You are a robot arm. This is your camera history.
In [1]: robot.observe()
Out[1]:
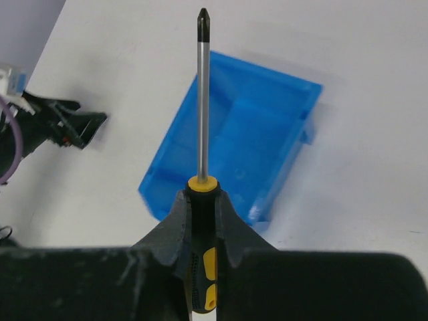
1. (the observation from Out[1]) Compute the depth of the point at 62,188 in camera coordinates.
0.564 m.
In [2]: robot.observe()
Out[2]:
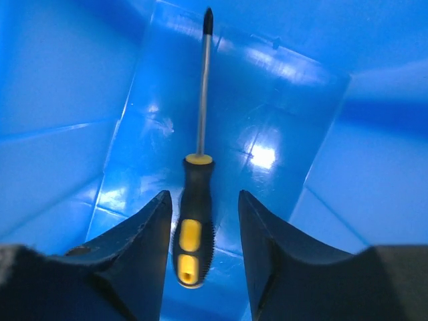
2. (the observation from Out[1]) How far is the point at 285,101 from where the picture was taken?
0.371 m.
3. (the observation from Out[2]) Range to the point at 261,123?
0.185 m.
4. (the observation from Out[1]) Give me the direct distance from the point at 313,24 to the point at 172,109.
0.262 m.
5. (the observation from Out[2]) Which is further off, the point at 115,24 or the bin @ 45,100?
The point at 115,24.
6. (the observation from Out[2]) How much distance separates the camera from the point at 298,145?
0.188 m.
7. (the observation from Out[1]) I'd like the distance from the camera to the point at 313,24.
0.445 m.
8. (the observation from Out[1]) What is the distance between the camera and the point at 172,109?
0.508 m.
